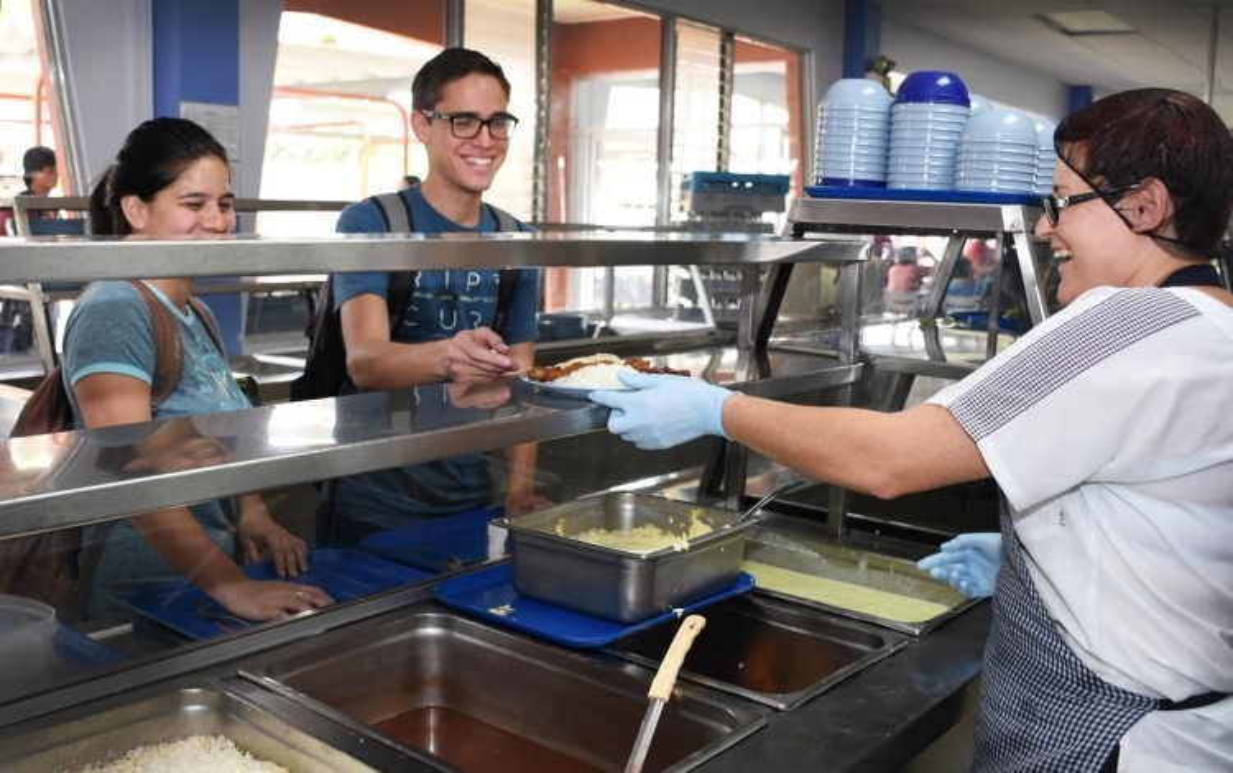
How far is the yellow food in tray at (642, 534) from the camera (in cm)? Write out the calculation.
Edges: (558, 536), (713, 530)
Physical span ≈ 25.2 cm
Span in the image = sqrt((713 - 558)^2 + (536 - 530)^2) = 155 px
Focal length ≈ 1140 px
Distance = focal length * physical span / span in the image = 1140 * 25.2 / 155 = 185.3 cm
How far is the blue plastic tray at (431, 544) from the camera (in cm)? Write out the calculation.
Edges: (360, 545), (501, 513)
Physical span ≈ 25.0 cm
Span in the image = sqrt((501 - 360)^2 + (545 - 513)^2) = 145 px
Distance = focal length * physical span / span in the image = 1140 * 25.0 / 145 = 196.6 cm
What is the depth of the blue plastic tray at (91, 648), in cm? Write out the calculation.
Edges: (56, 630), (120, 662)
Physical span ≈ 9.2 cm
Span in the image = sqrt((120 - 56)^2 + (662 - 630)^2) = 72 px
Distance = focal length * physical span / span in the image = 1140 * 9.2 / 72 = 145.7 cm
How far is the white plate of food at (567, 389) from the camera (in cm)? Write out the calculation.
Edges: (523, 382), (627, 390)
Physical span ≈ 15.1 cm
Span in the image = sqrt((627 - 523)^2 + (390 - 382)^2) = 104 px
Distance = focal length * physical span / span in the image = 1140 * 15.1 / 104 = 165.5 cm
